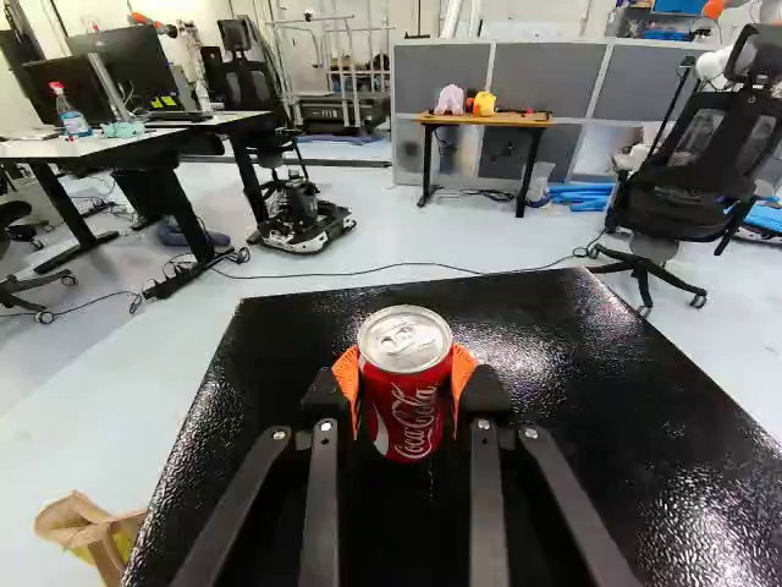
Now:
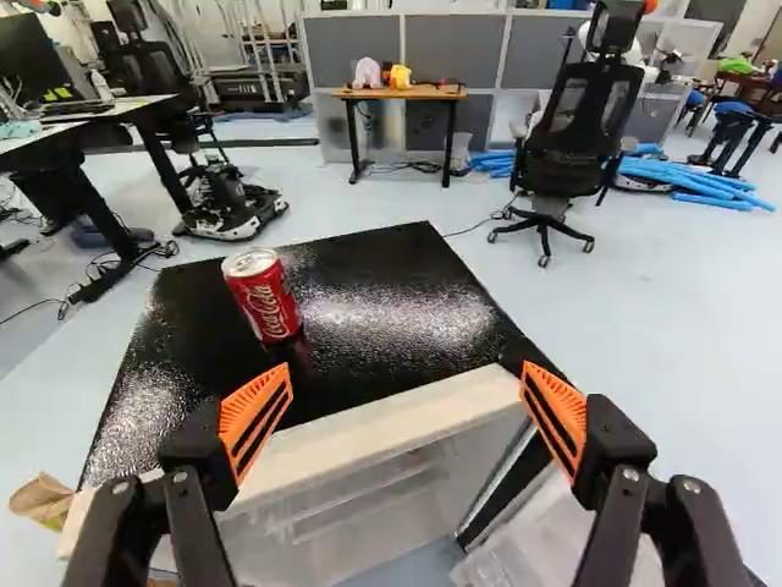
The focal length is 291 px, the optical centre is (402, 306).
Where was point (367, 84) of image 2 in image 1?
[449, 110]
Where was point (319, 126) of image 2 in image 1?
[394, 149]
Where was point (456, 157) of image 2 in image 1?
[533, 187]
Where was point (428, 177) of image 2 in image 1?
[500, 206]
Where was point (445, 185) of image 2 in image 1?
[519, 215]
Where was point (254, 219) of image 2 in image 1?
[323, 234]
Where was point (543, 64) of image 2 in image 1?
[643, 95]
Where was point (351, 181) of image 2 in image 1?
[419, 204]
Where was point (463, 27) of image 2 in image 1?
[558, 56]
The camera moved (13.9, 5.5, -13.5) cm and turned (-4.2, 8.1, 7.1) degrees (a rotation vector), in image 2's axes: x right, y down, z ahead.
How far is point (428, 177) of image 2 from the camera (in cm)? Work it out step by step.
Same point in image 1: (500, 206)
Lens distortion: small
Corrected for the turn = (500, 206) rotated by (4.2, -8.1, -7.1) degrees = (444, 176)
Shift in x = 444 - 428 = 16 px
Pixels from centre = 444 - 402 = 42 px
Depth = (focal length * move right - pixels from centre * move ahead) / shift = (291 * 13.9 - 42 * (-13.5)) / 16 = (4044.9 - (-567)) / 16 = 4611.9 / 16 = 288.2 cm
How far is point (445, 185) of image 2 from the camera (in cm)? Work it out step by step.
Same point in image 1: (519, 215)
Lens distortion: small
Corrected for the turn = (519, 215) rotated by (4.2, -8.1, -7.1) degrees = (463, 184)
Shift in x = 463 - 445 = 18 px
Pixels from centre = 463 - 402 = 61 px
Depth = (focal length * move right - pixels from centre * move ahead) / shift = (291 * 13.9 - 61 * (-13.5)) / 18 = (4044.9 - (-823.5)) / 18 = 4868.4 / 18 = 270.5 cm
